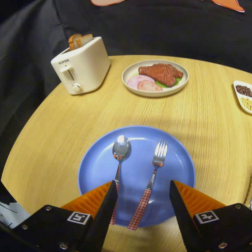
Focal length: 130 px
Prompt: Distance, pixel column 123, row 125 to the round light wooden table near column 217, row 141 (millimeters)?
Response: 206

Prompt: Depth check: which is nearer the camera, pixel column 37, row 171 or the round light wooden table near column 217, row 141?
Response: round light wooden table near column 217, row 141

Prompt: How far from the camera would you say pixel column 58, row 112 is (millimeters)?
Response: 373

